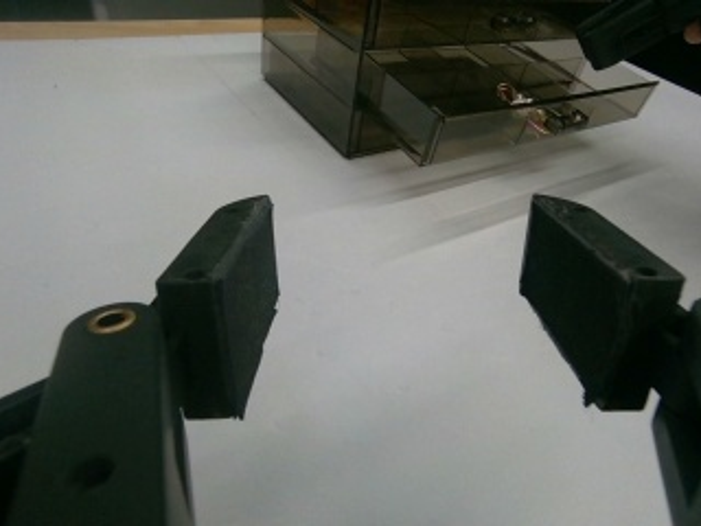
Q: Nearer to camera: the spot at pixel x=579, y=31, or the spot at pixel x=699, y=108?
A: the spot at pixel x=579, y=31
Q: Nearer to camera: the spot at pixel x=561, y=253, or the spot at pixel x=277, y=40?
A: the spot at pixel x=561, y=253
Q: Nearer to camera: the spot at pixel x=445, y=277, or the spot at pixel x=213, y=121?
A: the spot at pixel x=445, y=277
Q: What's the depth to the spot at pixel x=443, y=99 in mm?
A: 330 mm
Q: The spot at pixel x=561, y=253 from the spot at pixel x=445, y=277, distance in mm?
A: 152 mm
